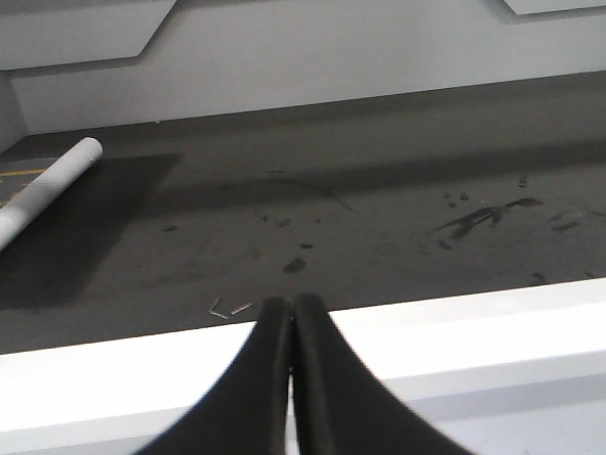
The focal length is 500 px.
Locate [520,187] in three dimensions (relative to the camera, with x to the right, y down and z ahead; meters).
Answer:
(0.238, -0.044, 0.555)

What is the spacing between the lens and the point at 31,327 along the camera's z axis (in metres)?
0.394

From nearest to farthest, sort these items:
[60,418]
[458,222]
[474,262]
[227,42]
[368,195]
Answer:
[60,418]
[474,262]
[458,222]
[368,195]
[227,42]

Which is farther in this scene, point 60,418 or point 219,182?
point 219,182

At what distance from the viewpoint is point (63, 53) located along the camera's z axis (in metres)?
0.899

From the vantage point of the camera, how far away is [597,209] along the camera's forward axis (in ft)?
1.623

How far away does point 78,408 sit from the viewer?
0.980 feet

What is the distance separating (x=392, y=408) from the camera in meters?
0.073

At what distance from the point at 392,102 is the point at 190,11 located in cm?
41.3

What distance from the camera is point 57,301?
0.425m

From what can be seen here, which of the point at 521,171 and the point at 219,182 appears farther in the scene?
the point at 219,182

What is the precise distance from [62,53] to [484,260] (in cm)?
83.3

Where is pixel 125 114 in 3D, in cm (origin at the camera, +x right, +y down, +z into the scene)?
(-35.3, -22.6, 97.9)

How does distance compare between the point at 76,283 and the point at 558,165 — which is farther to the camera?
the point at 558,165

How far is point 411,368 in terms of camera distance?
0.305 meters

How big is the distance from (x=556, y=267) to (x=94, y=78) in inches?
33.93

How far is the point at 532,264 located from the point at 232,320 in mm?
247

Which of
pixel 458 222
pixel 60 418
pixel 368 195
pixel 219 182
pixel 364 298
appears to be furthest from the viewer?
pixel 219 182

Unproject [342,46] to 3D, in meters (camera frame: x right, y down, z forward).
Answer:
(0.078, -0.351, 0.959)

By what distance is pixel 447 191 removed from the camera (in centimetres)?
56.3

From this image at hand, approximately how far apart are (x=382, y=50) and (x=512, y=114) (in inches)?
11.43

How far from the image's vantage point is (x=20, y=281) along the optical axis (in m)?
0.461

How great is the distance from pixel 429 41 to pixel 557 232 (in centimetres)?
62.8
